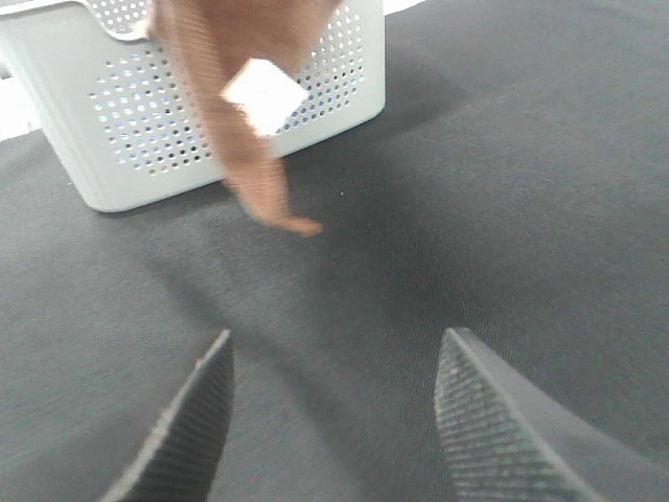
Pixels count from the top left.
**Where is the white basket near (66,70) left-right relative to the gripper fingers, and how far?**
0.159 m to the left

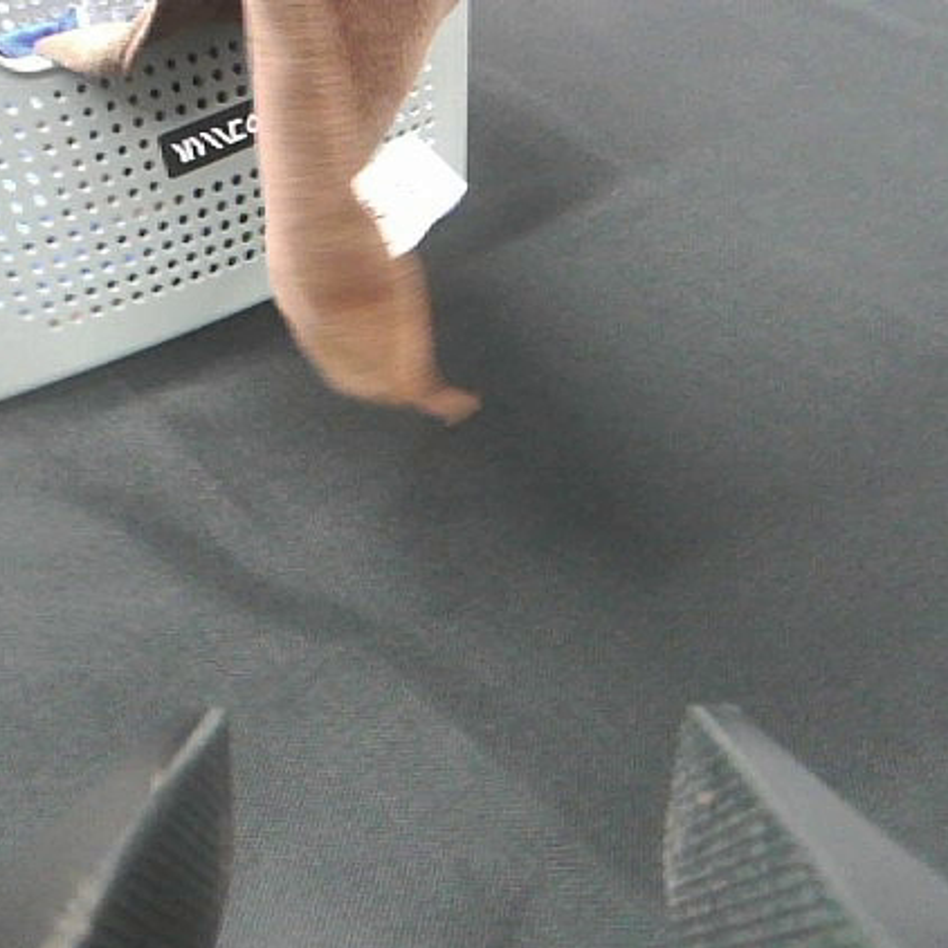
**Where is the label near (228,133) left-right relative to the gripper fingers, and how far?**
0.079 m to the left

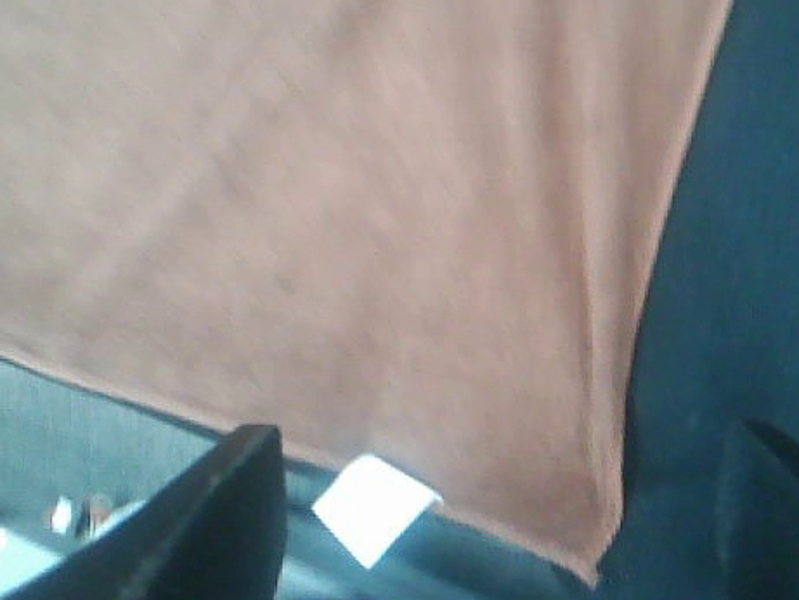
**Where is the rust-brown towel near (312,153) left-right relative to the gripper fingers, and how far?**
0.065 m to the left

